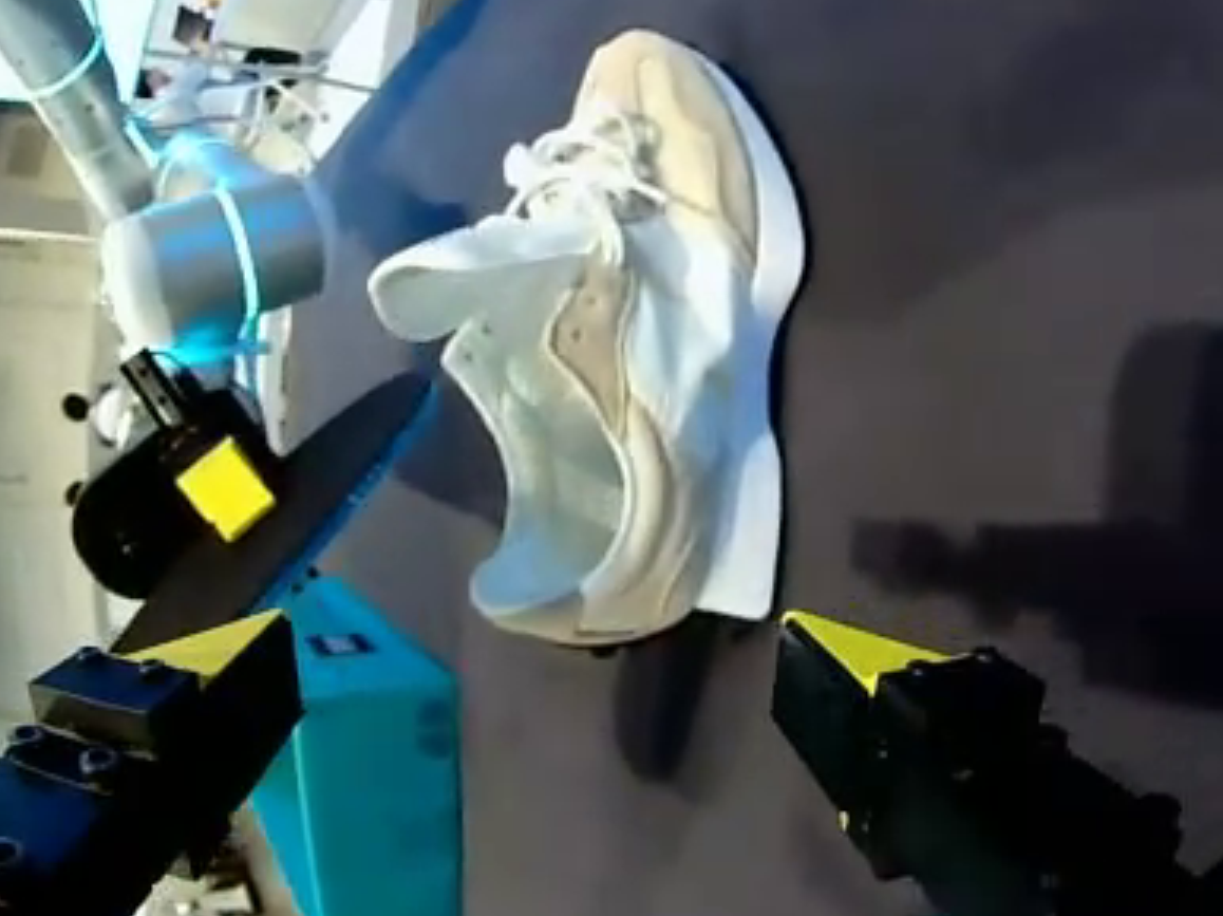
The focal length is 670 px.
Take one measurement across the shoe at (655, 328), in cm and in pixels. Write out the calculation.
Real size ~ 14.9 cm
Endpoints: (466, 393), (796, 281)
Size in pixels = sqrt((796 - 466)**2 + (393 - 281)**2) = 348 px
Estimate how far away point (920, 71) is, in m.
0.222
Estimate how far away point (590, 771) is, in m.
0.357
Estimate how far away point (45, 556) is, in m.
5.326
